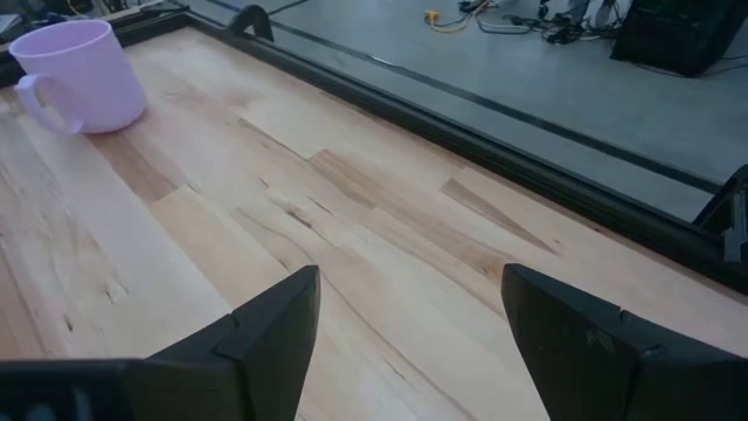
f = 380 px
Prompt: Would the gripper have to move left or right to meet the lilac mug @ <68, 54>? Format: JSON
Response: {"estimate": "left"}

Prompt: How far do I need to slide sideways to line up with the black frame rail @ <692, 243>? In cm, please. Format: JSON Count left as positive.
Response: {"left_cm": -20.0}

Prompt: Along the gripper's pointing direction, would the lilac mug @ <68, 54> lie beyond a 67 centimetres advance? Format: JSON
Response: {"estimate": false}

Prompt: Along the approach direction, how far is the black frame rail @ <692, 243> past the fingertips? In cm, please. Format: JSON
Response: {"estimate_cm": 13.1}

